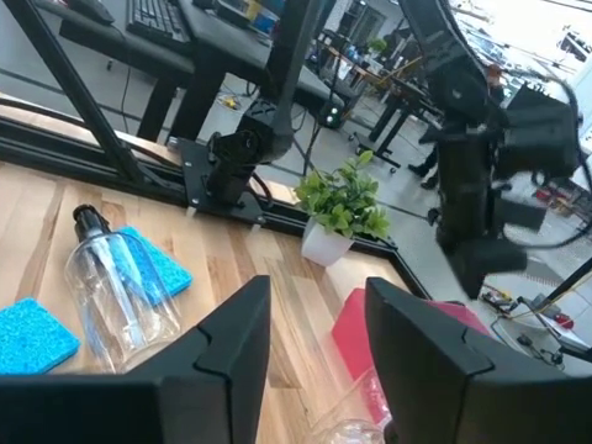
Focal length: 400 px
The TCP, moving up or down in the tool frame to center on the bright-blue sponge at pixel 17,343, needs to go 13.7 centimetres down.
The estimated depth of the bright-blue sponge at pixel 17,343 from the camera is 30.3 centimetres.
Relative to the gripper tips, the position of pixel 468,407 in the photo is lower.
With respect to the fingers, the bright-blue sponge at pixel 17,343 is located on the left.
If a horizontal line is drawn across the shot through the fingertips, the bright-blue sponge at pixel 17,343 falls below it.
